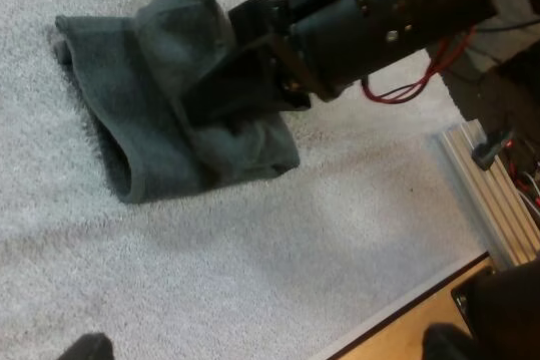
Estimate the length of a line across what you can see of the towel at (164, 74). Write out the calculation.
Physical size: about 12.9 cm
Edges: (138, 13), (213, 187)
Size in the image = sqrt((213 - 138)^2 + (187 - 13)^2) = 189 px
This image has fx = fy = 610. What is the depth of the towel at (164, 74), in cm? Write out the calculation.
Distance = focal length * physical size / size in the image = 610 * 12.9 / 189 = 41.6 cm
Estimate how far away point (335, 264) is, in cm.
47.1
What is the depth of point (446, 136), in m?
0.618
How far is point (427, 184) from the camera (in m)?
0.585
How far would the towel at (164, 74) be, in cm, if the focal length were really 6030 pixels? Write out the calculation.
Distance = focal length * physical size / size in the image = 6030 * 12.9 / 189 = 411.6 cm
